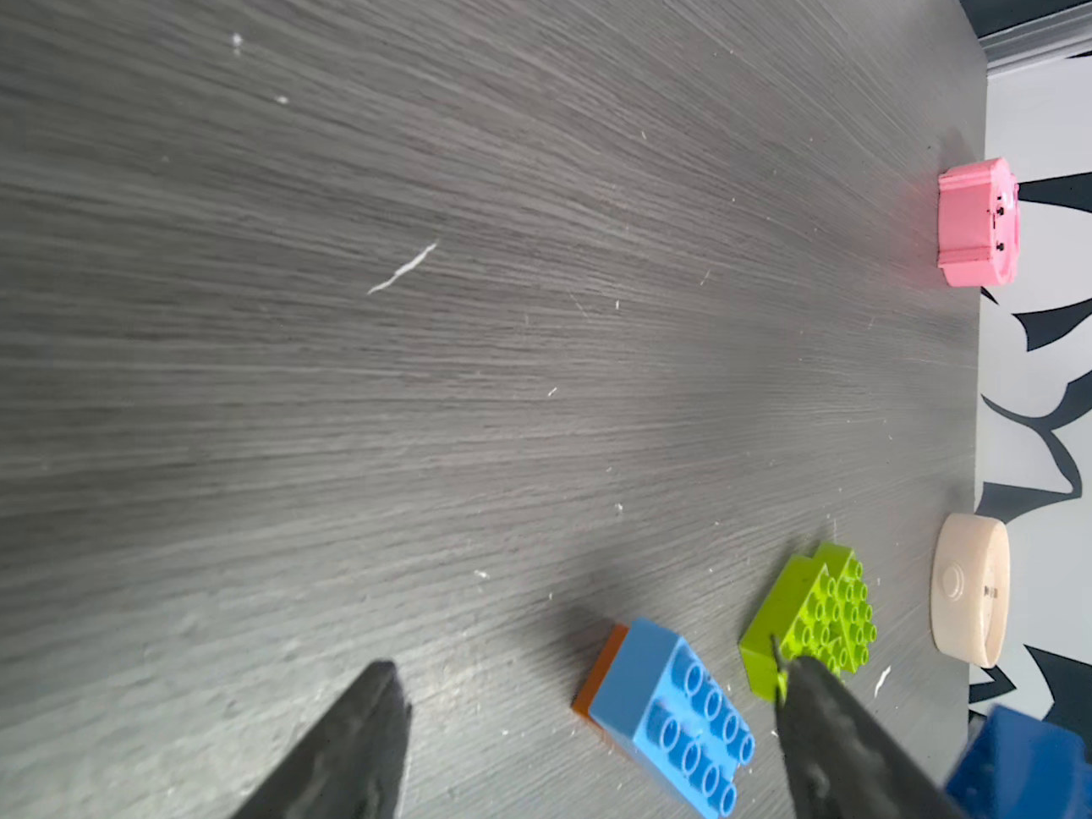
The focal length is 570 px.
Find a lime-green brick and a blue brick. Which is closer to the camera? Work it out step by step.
Lime-green brick: pixel (813, 614), depth: about 28.1 cm
Blue brick: pixel (661, 706), depth: about 16.5 cm
Depths: 16.5 < 28.1
Answer: blue brick
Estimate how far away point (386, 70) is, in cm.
14.5
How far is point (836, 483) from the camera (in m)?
0.35
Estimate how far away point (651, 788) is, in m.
0.23
